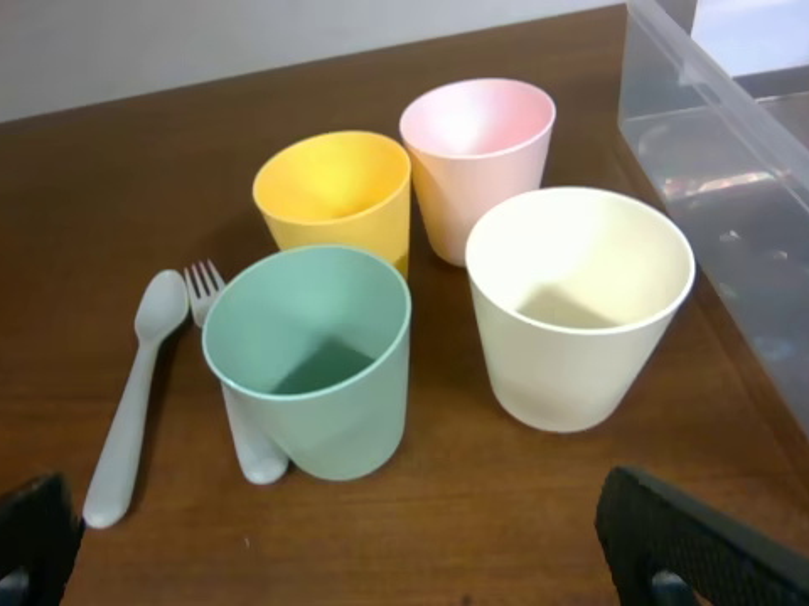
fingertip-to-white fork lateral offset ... left: 3.7 centimeters
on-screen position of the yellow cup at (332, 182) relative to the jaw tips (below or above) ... above
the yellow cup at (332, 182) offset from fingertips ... left: 0.6 centimeters; up: 0.0 centimeters; forward: 22.7 centimeters
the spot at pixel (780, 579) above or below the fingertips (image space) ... below
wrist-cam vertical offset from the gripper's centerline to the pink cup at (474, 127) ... up: 2.6 centimeters
